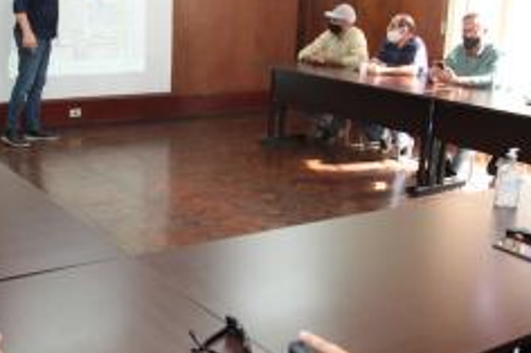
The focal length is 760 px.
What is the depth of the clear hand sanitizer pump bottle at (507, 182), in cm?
214.1
